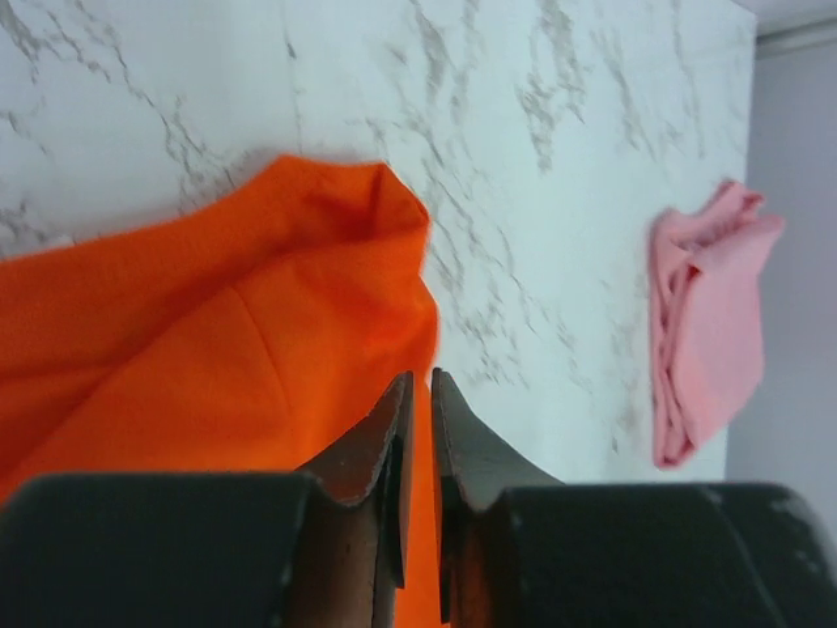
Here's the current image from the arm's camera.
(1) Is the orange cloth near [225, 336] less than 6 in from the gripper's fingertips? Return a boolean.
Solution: True
